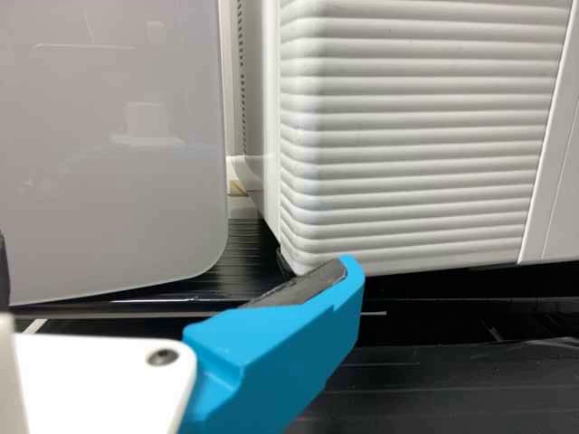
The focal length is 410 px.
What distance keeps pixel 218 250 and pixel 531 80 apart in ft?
0.593

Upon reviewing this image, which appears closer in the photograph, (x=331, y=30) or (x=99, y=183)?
(x=331, y=30)

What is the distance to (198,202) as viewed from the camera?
228 millimetres

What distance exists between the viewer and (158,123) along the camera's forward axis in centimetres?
20.5

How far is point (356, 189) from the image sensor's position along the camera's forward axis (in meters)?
0.192

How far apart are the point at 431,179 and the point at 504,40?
0.065m

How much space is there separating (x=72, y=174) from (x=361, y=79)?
0.147 m

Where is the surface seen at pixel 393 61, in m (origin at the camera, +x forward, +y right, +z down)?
(0.172, 0.044, -0.065)

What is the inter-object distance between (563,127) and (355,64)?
108mm

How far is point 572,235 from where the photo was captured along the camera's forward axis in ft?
0.710

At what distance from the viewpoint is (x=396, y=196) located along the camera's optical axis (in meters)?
0.195

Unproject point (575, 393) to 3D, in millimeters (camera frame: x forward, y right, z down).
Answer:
(227, 160, 99)

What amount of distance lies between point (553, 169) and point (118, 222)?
0.225m

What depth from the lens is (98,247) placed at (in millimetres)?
222

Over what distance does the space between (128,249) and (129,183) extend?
0.127ft

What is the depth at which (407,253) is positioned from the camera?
20.8 centimetres

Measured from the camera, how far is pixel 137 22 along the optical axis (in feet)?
0.606

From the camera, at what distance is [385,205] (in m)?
0.197

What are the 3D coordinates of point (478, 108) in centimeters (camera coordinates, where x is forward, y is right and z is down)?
(18.5, 8.5, -4.9)
